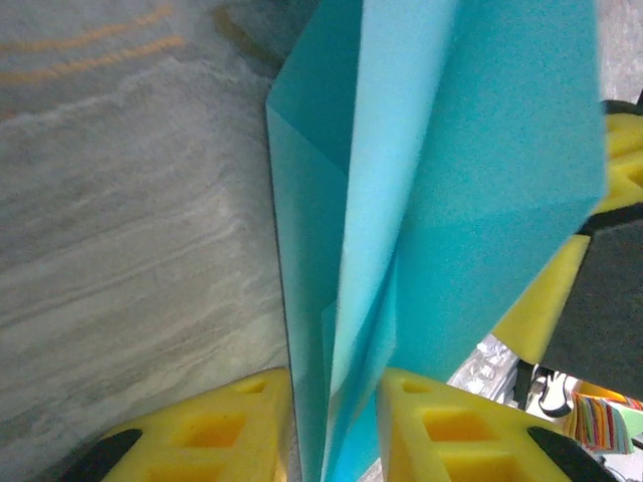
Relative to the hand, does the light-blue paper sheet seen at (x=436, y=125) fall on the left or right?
Right, as far as I can tell.
